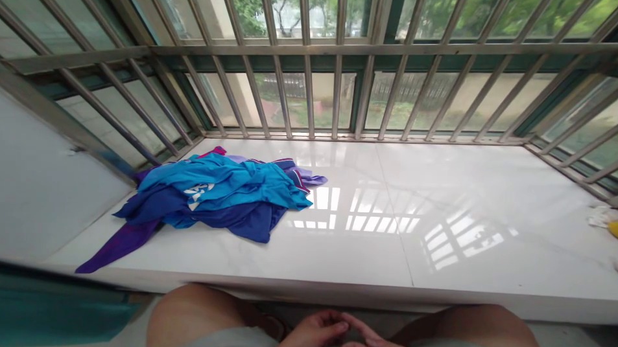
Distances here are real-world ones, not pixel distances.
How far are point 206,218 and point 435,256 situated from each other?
1827 millimetres

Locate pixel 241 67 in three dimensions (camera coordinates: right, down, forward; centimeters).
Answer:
(-23.1, -48.7, 70.0)

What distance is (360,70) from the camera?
69.0 centimetres

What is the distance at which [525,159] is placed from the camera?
2.464 ft

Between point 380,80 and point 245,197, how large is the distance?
748mm

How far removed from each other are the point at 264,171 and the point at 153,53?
606mm

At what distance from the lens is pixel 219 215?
537 millimetres

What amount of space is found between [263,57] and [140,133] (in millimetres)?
1511

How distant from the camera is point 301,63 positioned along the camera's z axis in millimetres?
680

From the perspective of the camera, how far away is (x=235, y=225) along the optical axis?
0.54 m

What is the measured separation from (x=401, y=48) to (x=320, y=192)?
3.330 feet

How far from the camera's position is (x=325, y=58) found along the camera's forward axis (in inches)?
25.13

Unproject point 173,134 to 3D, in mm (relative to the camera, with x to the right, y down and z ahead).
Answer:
(-543, -209, 842)

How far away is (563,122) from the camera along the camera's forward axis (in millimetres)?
740

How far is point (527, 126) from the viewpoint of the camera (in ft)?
2.53

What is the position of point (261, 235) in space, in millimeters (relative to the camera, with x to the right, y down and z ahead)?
(-116, 202, 509)

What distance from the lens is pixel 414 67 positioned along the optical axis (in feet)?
2.02
